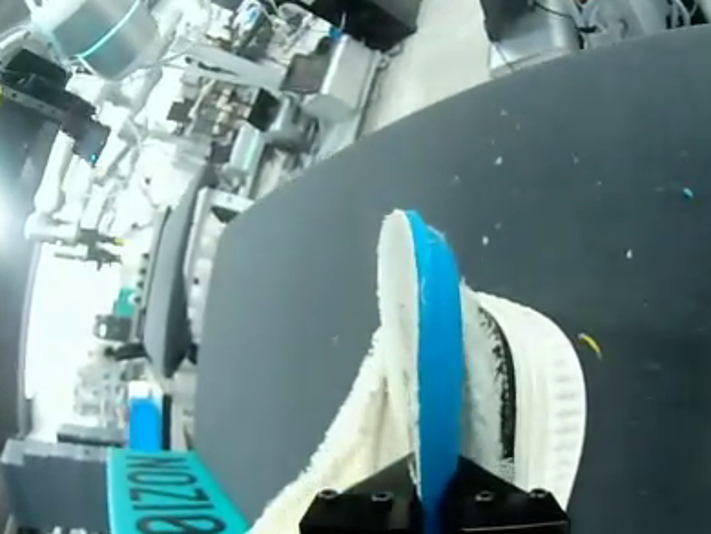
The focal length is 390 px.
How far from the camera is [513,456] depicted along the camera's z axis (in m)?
0.100

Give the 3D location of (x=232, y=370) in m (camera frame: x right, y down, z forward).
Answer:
(-0.150, 0.117, 0.432)

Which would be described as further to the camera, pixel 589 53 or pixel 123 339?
pixel 123 339

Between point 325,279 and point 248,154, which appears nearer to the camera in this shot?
point 325,279

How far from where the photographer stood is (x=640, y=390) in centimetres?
10.1

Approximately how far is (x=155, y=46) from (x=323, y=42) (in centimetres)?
91.6

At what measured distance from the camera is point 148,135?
10.226 feet

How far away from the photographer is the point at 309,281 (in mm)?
314

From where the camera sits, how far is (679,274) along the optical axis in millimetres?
99

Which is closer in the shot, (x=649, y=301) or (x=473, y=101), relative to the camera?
(x=649, y=301)

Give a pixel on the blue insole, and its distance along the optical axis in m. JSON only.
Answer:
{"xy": [434, 332], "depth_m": 0.090}

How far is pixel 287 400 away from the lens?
304 millimetres

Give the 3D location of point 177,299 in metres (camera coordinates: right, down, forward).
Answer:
(-0.575, 0.085, 1.144)

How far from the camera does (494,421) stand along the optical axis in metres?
0.104

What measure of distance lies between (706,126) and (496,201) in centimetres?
10.7

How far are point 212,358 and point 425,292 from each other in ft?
1.636

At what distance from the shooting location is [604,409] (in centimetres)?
11.0

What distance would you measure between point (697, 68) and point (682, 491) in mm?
174
